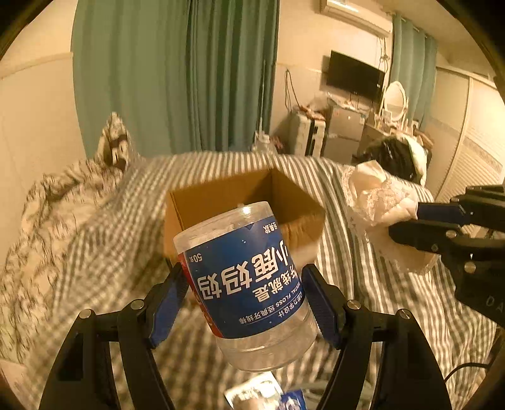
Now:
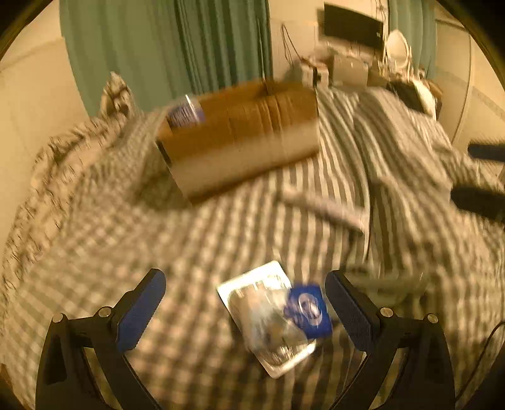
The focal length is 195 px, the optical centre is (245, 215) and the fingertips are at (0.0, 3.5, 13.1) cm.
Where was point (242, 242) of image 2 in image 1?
[243, 359]
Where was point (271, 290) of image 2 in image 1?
[266, 398]
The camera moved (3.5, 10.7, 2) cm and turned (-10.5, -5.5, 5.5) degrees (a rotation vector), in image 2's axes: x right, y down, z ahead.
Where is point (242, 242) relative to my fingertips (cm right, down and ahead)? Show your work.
In image 1: (243, 359)
Lens distortion: too large to triangulate
Depth ~ 20.1 cm
Right of the camera = (x - centre x) * depth / focal length = (242 - 245) * 20.1 / 195 = -0.3 cm
Down from the camera = (y - centre y) * depth / focal length = (242 - 215) * 20.1 / 195 = 2.8 cm
Offset = (right, down, depth) - fingertips = (-0.3, 2.8, 20.1) - (0.0, 3.5, 13.1) = (-0.3, -0.7, 7.0) cm
Would closing now pinch that exact spot? no
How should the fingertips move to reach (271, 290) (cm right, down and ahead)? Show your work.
In image 1: (266, 398)
Lens distortion: too large to triangulate
Depth ~ 14.8 cm
Right of the camera ~ 2.1 cm
Down from the camera ~ 6.1 cm
Offset = (right, down, depth) - fingertips = (2.1, 6.1, 14.8) - (0.0, 3.5, 13.1) = (2.1, 2.6, 1.7) cm
Would closing now pinch that exact spot? no
